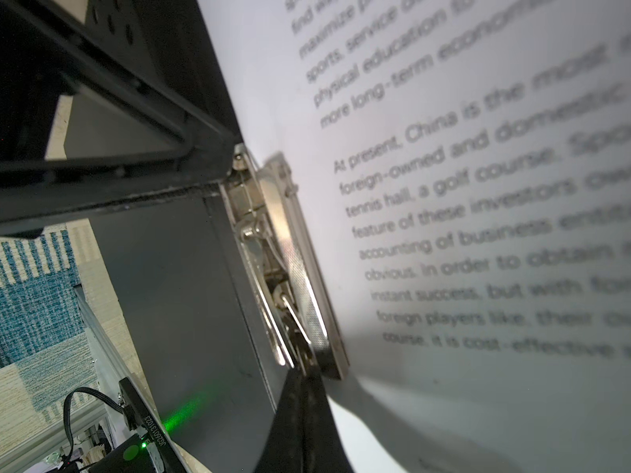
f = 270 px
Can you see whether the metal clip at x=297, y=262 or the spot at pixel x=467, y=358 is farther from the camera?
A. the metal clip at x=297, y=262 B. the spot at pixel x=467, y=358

A

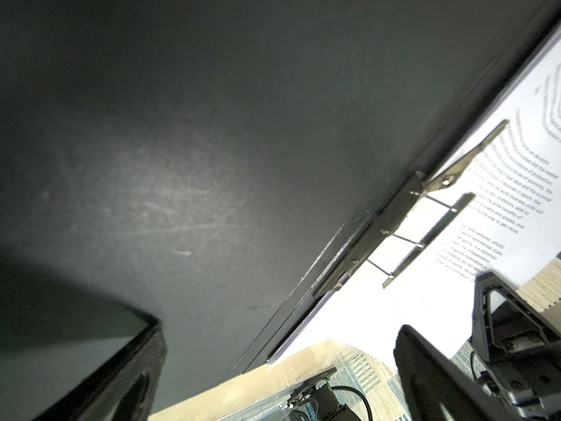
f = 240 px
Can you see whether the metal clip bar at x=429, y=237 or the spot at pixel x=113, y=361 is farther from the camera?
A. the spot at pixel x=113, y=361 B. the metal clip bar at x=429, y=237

B

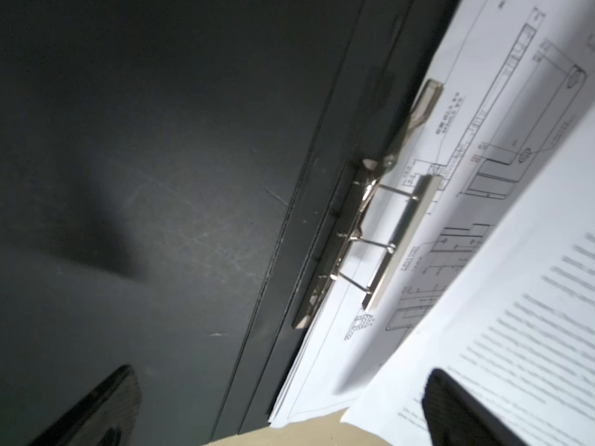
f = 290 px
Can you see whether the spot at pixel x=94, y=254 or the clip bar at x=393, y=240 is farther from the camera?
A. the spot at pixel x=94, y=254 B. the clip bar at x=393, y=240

B

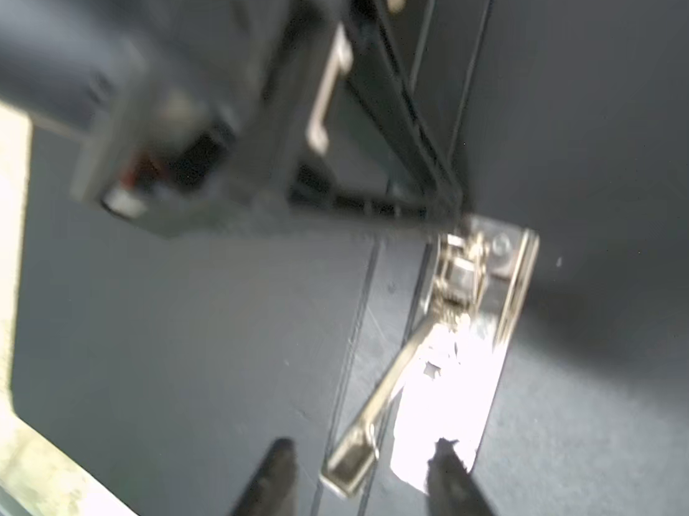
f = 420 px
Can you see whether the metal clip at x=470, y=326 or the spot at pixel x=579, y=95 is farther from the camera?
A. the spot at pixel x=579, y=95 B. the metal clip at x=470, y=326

B

